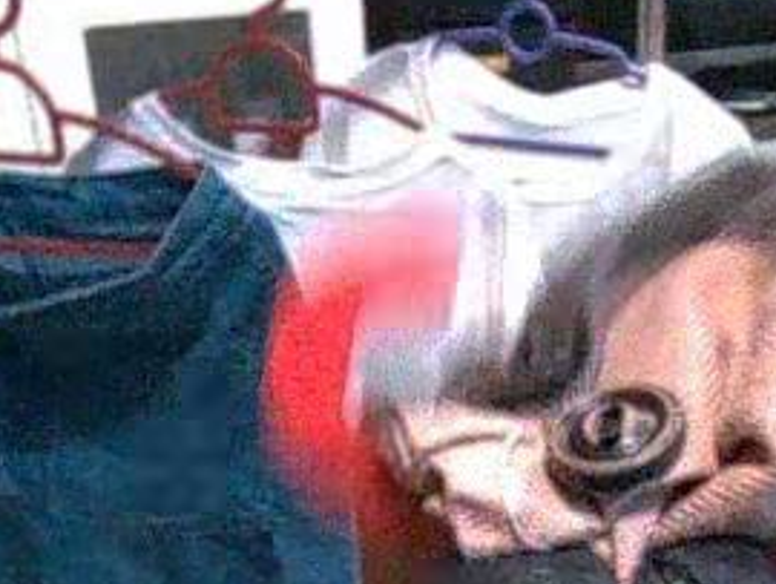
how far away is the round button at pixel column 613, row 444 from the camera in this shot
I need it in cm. Relative to the camera, the round button at pixel column 613, row 444 sits at a depth of 9.1 centimeters.
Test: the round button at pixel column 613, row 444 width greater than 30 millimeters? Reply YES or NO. NO.
